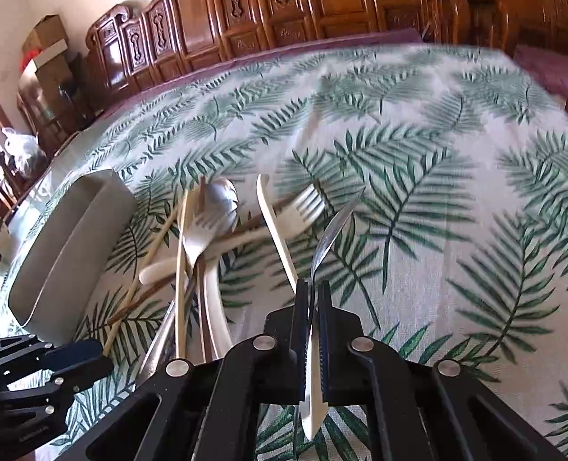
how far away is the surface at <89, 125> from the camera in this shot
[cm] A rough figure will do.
around 136 centimeters

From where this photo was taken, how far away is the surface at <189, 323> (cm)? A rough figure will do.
around 18 centimeters

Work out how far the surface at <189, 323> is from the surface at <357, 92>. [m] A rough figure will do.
around 0.32 meters

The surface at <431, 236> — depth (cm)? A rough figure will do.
around 17 centimeters

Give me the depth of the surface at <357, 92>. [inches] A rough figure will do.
around 13 inches

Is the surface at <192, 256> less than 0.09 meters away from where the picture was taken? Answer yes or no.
no

